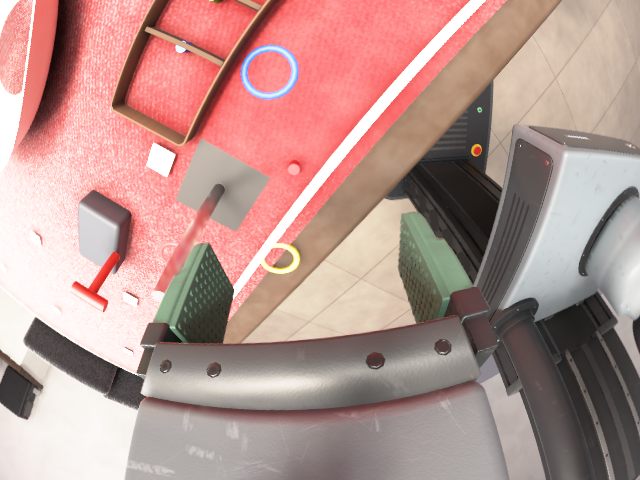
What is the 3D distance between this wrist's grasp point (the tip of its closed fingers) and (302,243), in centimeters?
25.7

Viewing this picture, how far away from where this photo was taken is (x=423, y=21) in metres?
0.193

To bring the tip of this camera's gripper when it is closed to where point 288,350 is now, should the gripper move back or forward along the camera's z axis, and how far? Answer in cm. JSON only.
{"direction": "back", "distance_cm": 6.8}

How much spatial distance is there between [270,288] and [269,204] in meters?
0.177

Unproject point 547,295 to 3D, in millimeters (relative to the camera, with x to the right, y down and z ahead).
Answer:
(317, 77, 253)

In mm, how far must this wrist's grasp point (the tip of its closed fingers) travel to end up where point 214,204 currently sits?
197

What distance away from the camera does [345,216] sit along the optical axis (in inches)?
14.20

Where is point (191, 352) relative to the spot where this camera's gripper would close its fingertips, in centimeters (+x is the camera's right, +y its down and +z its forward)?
(-3.2, 2.5, -6.6)

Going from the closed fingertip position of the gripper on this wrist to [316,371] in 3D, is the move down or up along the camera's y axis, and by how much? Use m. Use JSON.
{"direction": "down", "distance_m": 0.024}

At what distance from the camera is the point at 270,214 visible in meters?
0.344

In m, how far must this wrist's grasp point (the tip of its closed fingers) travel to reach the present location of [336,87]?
0.210

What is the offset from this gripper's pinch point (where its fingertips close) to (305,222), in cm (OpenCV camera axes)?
(-1.4, -3.3, 22.4)

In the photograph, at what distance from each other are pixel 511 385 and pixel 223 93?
1.975 ft

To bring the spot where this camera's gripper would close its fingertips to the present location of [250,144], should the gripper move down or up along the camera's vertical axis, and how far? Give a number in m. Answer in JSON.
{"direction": "up", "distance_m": 0.121}

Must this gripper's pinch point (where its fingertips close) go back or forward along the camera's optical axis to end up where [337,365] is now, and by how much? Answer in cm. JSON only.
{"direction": "back", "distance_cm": 7.3}

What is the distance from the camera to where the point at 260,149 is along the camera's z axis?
0.287 meters

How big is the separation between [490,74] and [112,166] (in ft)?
1.745

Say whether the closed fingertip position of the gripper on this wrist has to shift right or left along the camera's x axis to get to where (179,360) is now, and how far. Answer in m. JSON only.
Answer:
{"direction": "left", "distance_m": 0.036}

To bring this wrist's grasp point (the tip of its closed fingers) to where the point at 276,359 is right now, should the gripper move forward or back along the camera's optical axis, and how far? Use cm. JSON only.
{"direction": "back", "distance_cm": 6.9}

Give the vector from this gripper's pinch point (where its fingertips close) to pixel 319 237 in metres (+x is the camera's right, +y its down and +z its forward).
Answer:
(0.005, -0.012, 0.251)
